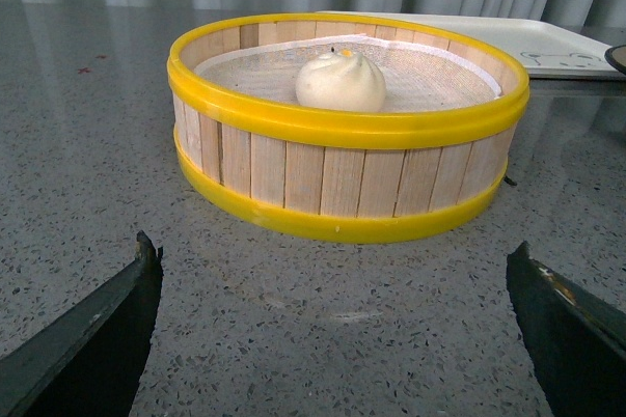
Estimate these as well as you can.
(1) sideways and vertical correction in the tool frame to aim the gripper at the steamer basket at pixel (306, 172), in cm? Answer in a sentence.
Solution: It's 0.3 cm to the left and 2.1 cm down.
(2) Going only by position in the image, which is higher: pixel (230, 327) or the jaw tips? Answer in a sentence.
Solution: In the image, the jaw tips appear higher than pixel (230, 327).
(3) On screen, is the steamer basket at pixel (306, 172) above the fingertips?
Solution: Yes.
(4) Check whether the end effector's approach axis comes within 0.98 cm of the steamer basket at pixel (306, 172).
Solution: No
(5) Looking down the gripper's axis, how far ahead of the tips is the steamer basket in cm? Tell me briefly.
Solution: Close to 8.4 cm.
